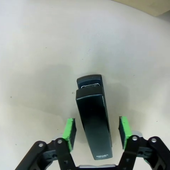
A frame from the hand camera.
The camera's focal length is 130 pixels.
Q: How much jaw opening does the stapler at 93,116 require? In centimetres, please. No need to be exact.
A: Best guess: 3 cm.
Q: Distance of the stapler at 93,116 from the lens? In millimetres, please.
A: Roughly 127 mm.
